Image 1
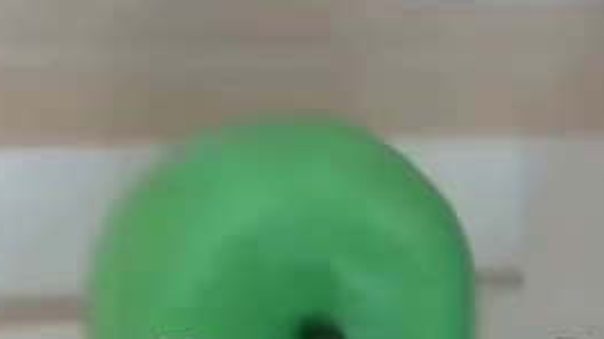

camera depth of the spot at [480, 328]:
0.211 metres
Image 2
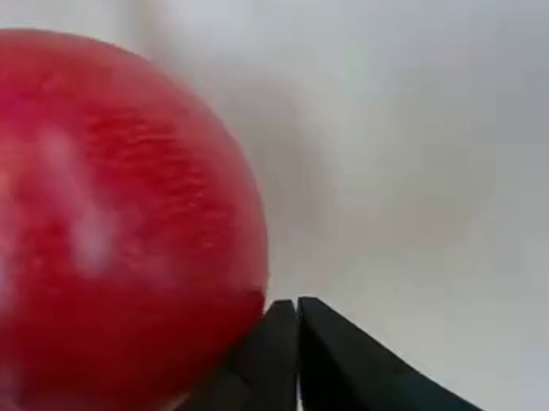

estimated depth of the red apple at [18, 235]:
0.073 metres
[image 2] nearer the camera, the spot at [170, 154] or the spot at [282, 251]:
the spot at [170, 154]
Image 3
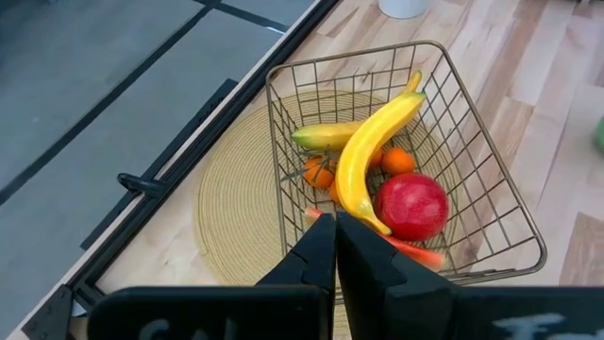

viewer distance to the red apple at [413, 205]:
0.337 metres
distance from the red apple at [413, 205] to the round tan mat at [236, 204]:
0.237 metres
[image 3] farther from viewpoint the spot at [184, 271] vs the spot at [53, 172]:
the spot at [53, 172]
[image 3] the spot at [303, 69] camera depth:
0.545 metres
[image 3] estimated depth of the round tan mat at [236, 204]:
0.433 metres
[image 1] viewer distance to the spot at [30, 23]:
0.174 metres
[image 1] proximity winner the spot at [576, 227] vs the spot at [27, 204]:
the spot at [27, 204]
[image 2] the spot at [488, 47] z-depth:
0.136 metres
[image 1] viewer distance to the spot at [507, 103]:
0.204 metres
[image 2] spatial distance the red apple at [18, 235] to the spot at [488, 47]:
0.120 metres
